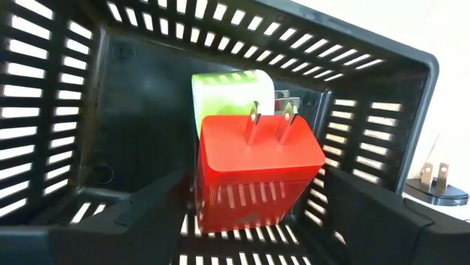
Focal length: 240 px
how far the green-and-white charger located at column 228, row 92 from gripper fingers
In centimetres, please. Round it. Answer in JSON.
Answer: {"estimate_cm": 4}
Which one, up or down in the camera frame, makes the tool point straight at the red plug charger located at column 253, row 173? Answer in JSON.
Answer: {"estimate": "up"}
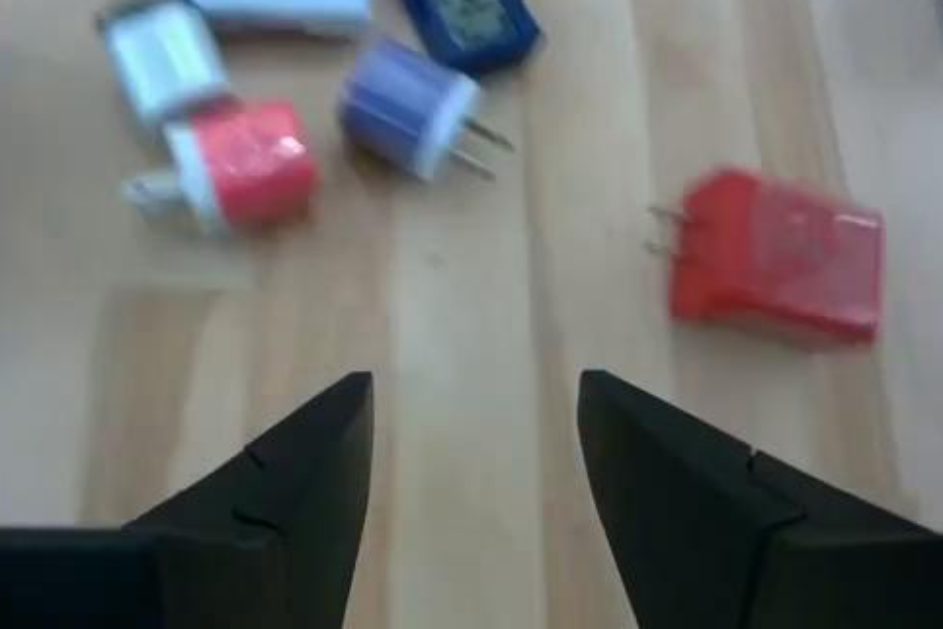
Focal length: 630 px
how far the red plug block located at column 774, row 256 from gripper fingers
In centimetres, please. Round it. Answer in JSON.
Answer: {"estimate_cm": 13}
